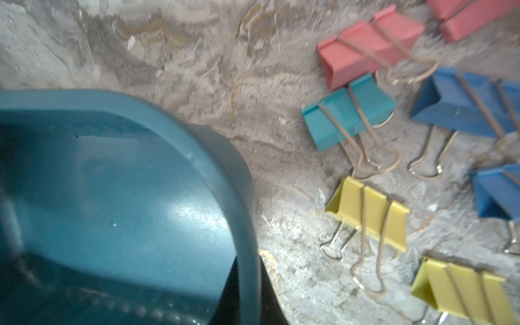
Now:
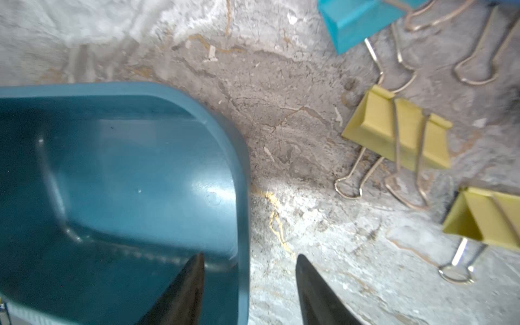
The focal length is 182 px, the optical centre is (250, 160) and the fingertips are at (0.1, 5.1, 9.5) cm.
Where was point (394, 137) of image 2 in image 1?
[361, 225]
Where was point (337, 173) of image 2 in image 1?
[322, 239]
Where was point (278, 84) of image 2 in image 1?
[272, 166]
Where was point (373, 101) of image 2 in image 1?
[346, 189]
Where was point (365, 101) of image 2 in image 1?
[340, 190]
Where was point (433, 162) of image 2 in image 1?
[393, 247]
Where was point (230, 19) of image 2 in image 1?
[233, 116]
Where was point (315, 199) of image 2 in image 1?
[305, 259]
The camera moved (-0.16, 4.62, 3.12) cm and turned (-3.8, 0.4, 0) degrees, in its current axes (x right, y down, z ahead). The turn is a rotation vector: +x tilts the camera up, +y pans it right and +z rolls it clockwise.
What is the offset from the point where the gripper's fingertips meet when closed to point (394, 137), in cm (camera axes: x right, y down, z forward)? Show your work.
Same point in image 1: (361, 225)
Lens distortion: small, but non-square pixels can throw off triangulation
Depth ≈ 10.3 cm
Right of the camera = (x - centre x) · depth / focal length = (394 - 250) · 10.3 / 182 = 8.1 cm
Down from the camera = (y - centre y) · depth / focal length = (137 - 160) · 10.3 / 182 = -1.3 cm
Offset = (right, down, depth) - fingertips = (8.1, -1.3, 10.3) - (0.1, 5.1, 9.5) = (8.0, -6.4, 0.8) cm
Between the fingers? no
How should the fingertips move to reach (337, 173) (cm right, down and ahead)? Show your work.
Same point in image 1: (322, 239)
Lens distortion: small, but non-square pixels can throw off triangulation
Depth ≈ 13.7 cm
Right of the camera = (x - centre x) · depth / focal length = (337 - 250) · 13.7 / 182 = 6.5 cm
Down from the camera = (y - centre y) · depth / focal length = (173 - 160) · 13.7 / 182 = 1.0 cm
Offset = (right, down, depth) - fingertips = (6.5, 1.0, 13.7) - (0.1, 5.1, 9.5) = (6.4, -4.1, 4.2) cm
Between the fingers? no
